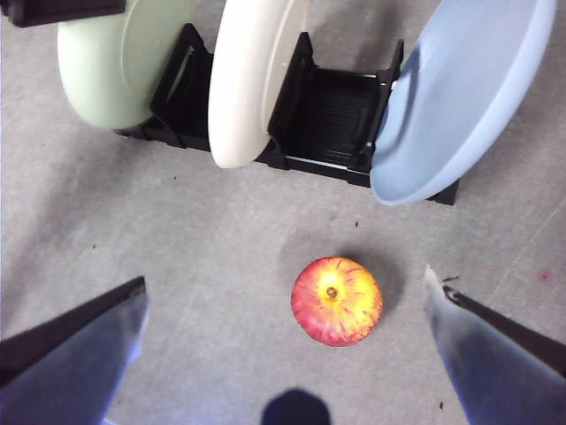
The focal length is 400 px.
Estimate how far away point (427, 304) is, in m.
0.12
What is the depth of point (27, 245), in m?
0.49
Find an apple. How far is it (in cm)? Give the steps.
Pixel: (336, 300)
Edge pixels: (300, 272), (372, 328)
Size in the image = √((372 − 300)² + (328 − 272)²) = 91 px
Real size ≈ 7.0 cm
Distance from the camera = focal length × real size ÷ size in the image = 400 × 7.0 ÷ 91 = 30.8 cm
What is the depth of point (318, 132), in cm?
41.7
